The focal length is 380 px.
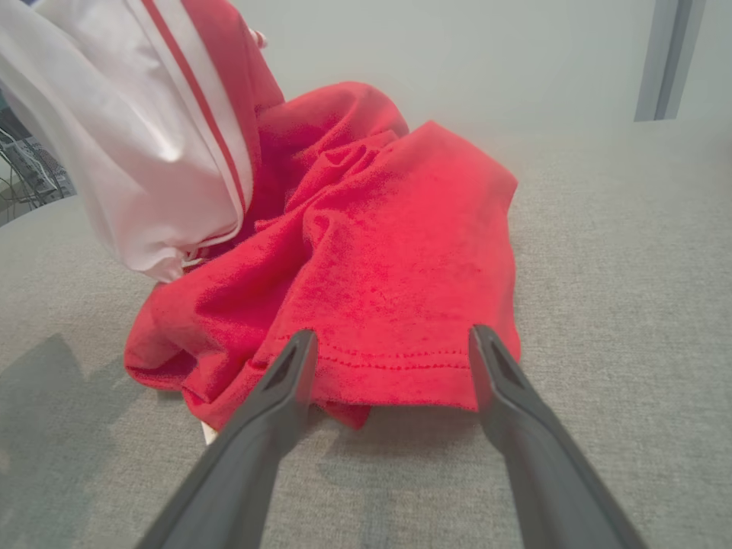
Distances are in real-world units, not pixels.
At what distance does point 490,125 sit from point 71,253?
2.083 ft

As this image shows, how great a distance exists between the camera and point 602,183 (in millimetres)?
254

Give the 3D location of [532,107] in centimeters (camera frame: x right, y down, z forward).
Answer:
(28.2, -28.3, 64.3)

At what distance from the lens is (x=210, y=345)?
0.469ft

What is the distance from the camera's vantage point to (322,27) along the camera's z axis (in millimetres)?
651

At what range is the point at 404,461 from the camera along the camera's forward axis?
0.456 feet

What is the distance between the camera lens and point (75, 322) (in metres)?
0.261

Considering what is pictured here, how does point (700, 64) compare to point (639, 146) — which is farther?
point (700, 64)

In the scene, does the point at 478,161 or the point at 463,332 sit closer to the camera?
the point at 463,332

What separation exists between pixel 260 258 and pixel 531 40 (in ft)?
2.094

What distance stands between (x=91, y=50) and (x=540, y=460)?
19.2 cm

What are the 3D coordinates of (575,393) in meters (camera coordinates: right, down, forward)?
(0.083, 0.047, 0.141)

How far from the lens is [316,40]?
66.7 cm

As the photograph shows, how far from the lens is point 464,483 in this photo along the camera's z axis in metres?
0.128

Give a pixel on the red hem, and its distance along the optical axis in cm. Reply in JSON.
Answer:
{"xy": [388, 358], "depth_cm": 11.6}

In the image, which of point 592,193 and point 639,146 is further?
point 639,146

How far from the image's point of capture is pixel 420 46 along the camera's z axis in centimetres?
63.2

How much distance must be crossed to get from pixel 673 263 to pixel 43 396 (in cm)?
34.9
